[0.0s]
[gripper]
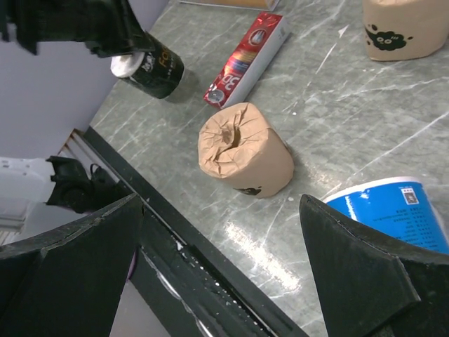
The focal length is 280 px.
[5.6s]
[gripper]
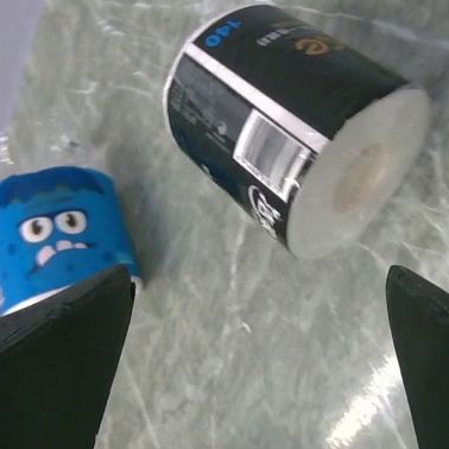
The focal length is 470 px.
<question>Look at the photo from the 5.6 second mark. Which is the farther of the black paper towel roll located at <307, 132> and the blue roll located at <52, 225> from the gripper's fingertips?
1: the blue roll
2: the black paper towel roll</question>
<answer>1</answer>
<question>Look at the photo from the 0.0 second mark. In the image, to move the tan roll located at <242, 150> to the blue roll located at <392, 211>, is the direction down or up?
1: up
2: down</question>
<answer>2</answer>
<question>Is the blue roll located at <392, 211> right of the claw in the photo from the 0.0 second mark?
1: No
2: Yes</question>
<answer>2</answer>
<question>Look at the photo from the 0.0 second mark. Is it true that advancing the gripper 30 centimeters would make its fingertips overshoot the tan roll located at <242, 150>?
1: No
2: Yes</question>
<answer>2</answer>
